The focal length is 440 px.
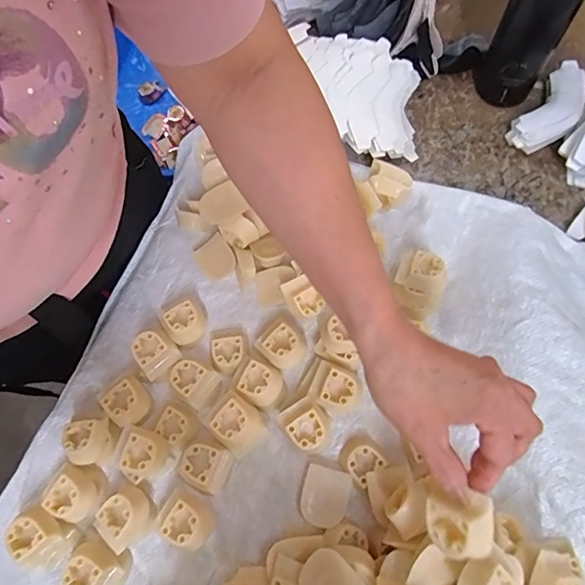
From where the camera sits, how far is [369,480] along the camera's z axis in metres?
0.384

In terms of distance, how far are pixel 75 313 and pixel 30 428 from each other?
980 millimetres

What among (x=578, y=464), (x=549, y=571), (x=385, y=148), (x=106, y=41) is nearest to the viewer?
(x=106, y=41)

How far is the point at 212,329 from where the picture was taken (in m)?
0.454

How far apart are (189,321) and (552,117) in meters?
0.447

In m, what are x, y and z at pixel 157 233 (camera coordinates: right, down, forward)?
(-0.152, -0.066, 0.493)

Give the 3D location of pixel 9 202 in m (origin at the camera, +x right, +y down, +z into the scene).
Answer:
(-0.150, -0.048, 0.232)

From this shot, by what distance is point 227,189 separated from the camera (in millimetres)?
441

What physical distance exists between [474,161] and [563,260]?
147 millimetres

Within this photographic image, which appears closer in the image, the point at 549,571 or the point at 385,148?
the point at 549,571

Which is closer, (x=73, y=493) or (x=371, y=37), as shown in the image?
(x=73, y=493)

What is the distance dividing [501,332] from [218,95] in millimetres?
322

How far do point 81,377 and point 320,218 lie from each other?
32.6 cm

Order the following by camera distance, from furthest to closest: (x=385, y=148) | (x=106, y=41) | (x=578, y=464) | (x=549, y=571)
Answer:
(x=385, y=148), (x=578, y=464), (x=549, y=571), (x=106, y=41)

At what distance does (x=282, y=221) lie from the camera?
28.5 cm

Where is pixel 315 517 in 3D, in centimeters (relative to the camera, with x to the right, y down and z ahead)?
(2.0, 19.3, 37.5)

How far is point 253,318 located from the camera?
0.455 meters

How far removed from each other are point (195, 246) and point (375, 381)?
29.6cm

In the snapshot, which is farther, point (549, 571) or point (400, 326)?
point (549, 571)

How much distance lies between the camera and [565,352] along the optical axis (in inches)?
15.65

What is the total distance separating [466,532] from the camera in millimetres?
250

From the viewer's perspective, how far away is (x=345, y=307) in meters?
0.266

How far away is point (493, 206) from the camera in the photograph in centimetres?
45.0
